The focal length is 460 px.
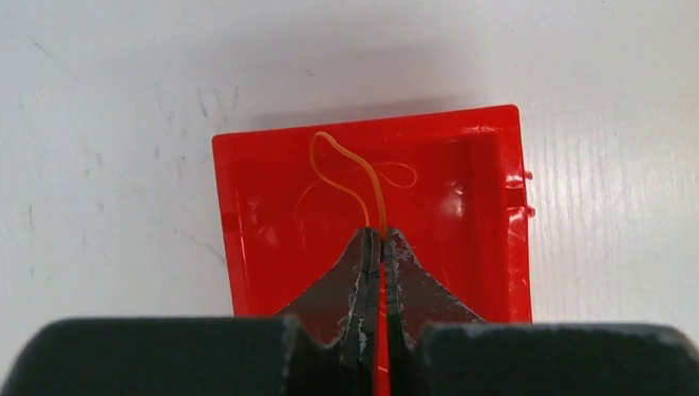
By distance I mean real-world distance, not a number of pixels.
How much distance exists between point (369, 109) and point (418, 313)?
186mm

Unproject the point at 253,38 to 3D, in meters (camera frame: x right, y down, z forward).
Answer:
(-0.053, -0.089, 0.259)

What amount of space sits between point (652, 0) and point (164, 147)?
28.0cm

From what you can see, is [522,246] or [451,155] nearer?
[522,246]

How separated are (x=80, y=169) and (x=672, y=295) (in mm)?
345

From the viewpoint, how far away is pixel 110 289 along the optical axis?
290 millimetres

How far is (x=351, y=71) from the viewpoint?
25.1 centimetres

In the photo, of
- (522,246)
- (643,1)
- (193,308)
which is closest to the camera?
(522,246)

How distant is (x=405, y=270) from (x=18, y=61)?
11.57 inches

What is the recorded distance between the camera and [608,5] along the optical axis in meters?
0.225

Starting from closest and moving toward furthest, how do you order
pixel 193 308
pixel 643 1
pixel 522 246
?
pixel 522 246, pixel 643 1, pixel 193 308

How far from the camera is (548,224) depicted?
0.793ft

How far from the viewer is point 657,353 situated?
0.100 feet

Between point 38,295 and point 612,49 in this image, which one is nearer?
point 612,49

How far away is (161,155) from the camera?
275 millimetres

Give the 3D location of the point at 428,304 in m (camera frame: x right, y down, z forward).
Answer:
(0.015, 0.020, 0.084)

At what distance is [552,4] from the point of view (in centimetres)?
23.0

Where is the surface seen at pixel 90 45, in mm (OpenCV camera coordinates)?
(-151, -89, 276)

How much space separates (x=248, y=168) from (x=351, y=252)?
86 mm

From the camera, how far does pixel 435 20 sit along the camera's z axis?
0.241 m

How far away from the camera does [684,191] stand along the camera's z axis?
0.748 feet

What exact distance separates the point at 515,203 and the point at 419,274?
0.279 ft
